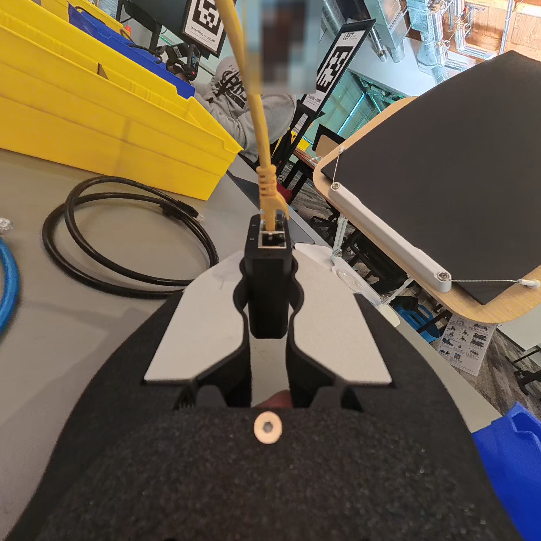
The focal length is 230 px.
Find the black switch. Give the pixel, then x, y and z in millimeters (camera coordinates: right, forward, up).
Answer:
(268, 281), at (-1, 102, -5)

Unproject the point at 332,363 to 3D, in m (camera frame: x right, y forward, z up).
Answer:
(0.018, 0.067, -0.027)

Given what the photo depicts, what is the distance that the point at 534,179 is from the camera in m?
0.288

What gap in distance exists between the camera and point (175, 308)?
0.085 meters

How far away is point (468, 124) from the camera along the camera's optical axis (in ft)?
1.124

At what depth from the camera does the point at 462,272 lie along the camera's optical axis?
26.7 cm

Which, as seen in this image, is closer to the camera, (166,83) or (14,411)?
(14,411)

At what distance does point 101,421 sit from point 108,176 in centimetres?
25.6

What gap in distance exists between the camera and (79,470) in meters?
0.046

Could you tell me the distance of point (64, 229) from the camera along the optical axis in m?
0.194

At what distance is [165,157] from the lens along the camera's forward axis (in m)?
0.293

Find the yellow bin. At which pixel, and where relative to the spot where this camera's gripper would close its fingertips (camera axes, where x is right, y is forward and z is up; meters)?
(117, 126), offset (-0.164, 0.100, 0.145)

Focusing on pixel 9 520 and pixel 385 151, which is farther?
pixel 385 151

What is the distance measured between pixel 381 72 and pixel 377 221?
625.6cm

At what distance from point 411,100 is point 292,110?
34.49 inches

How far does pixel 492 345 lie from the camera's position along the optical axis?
3.832 m

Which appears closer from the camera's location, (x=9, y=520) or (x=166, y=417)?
(x=166, y=417)

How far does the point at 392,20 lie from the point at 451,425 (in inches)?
224.52

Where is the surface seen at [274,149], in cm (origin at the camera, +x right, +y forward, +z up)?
(2.0, 129.2, 68.9)
